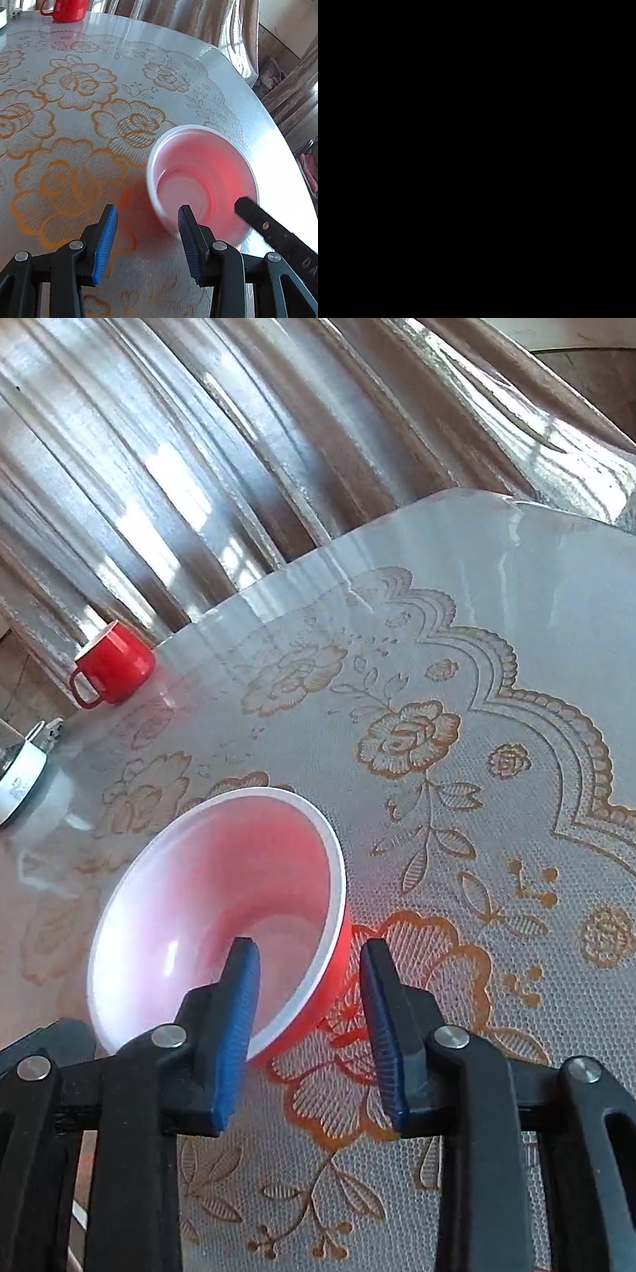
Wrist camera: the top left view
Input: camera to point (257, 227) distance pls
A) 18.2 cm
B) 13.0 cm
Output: B
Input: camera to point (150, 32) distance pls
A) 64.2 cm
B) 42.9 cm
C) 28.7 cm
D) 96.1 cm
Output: B
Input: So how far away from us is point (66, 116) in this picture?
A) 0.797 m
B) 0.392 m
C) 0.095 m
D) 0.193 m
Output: D
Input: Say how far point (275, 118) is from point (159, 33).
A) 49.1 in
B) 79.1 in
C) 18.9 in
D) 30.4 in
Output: B
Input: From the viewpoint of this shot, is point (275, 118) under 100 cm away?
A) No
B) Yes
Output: A
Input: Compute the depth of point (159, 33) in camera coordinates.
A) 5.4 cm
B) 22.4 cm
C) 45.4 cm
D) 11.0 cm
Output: C
